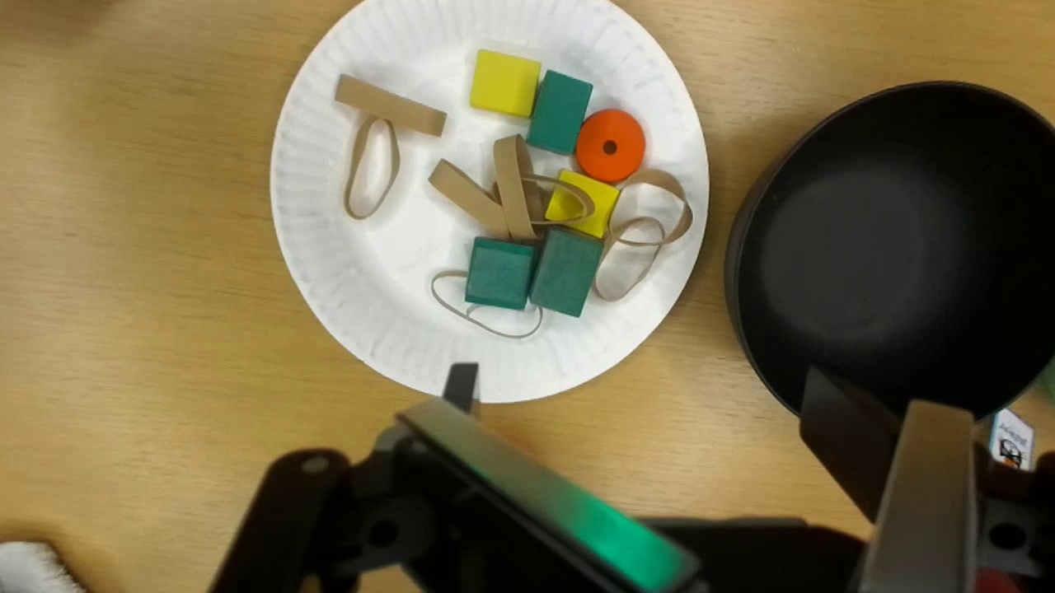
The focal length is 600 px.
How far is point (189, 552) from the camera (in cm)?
36.9
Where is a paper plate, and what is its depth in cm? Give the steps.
Pixel: (364, 264)
Edges: (272, 201), (707, 201)
Size in pixels = 707 - 272 = 435 px
True size ~ 22.9 cm
Distance = focal length * true size / size in pixels = 600 * 22.9 / 435 = 31.6 cm
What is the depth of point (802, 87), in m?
0.324
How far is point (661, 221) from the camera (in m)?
0.333
